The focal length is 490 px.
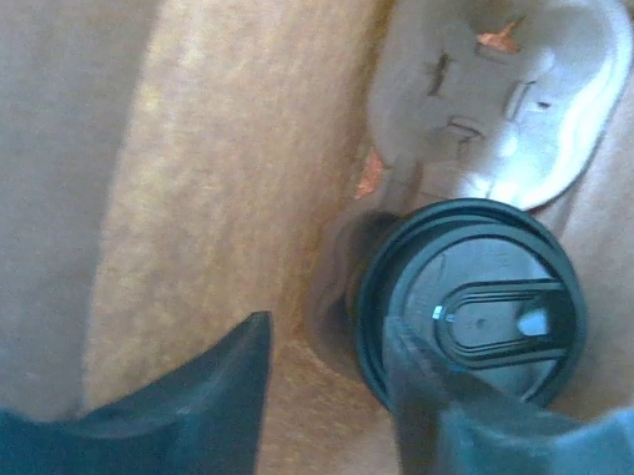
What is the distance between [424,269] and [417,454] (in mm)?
74

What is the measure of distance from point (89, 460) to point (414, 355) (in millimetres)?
74

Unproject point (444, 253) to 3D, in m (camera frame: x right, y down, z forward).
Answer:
(0.040, 0.005, 0.153)

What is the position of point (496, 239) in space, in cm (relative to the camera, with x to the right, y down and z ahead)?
(5.8, 0.1, 15.7)

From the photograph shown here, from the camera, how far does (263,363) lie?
0.418 feet

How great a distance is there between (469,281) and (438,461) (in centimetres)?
9.3

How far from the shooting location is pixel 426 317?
152mm

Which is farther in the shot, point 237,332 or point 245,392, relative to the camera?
point 237,332

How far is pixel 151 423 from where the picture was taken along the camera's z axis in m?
0.066

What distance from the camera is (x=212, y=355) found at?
106 mm

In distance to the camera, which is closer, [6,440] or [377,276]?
[6,440]

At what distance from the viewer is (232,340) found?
116mm

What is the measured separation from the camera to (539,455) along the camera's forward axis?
0.042m

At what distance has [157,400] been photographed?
0.081 meters

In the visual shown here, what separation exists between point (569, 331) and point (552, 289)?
15 millimetres

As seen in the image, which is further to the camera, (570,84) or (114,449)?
(570,84)

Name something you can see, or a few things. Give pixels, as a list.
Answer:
- grey pulp cup carrier [503, 75]

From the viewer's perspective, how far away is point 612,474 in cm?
3.2
